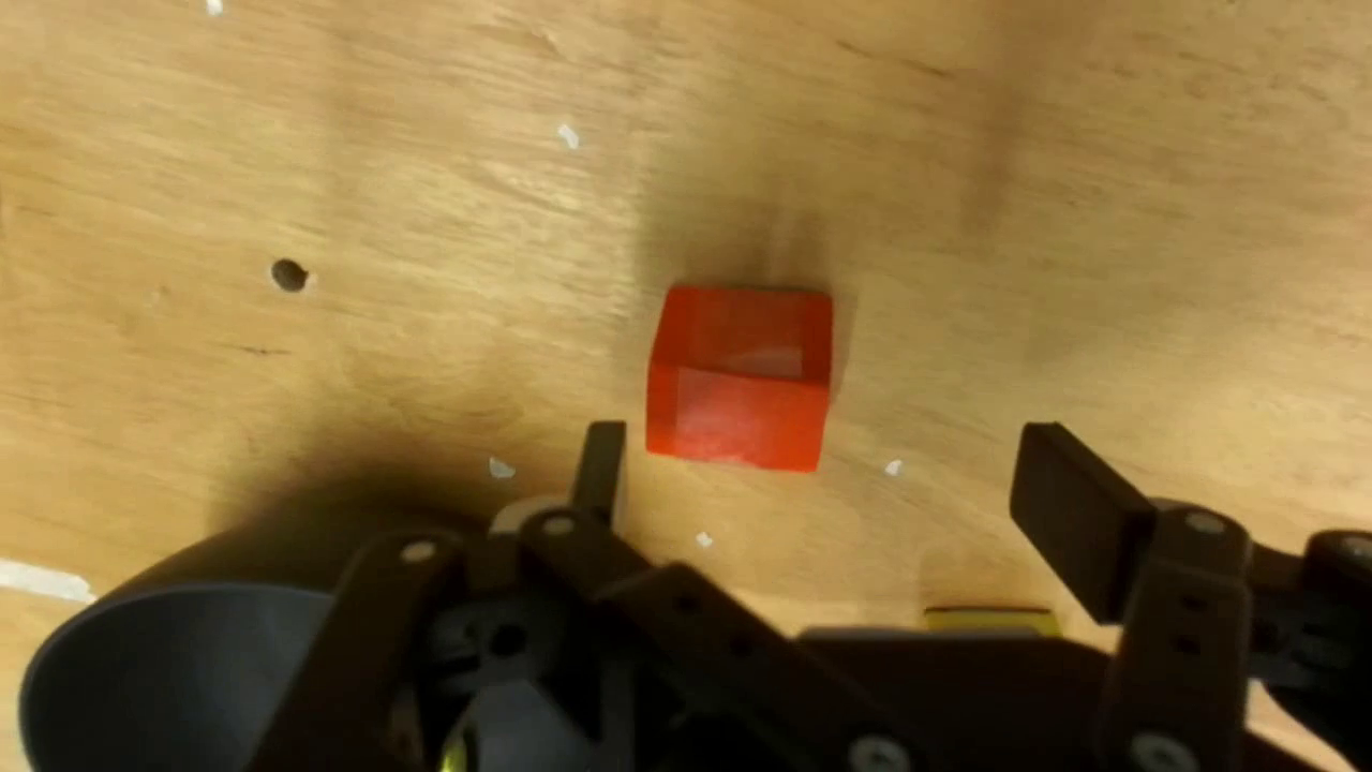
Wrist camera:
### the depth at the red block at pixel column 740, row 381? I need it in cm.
Its depth is about 16.8 cm.

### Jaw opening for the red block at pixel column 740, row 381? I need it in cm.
That'd be about 3.9 cm.

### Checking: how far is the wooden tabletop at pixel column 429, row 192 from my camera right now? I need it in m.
0.191 m or so.

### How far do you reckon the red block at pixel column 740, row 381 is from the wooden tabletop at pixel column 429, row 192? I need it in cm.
approx 9.0 cm

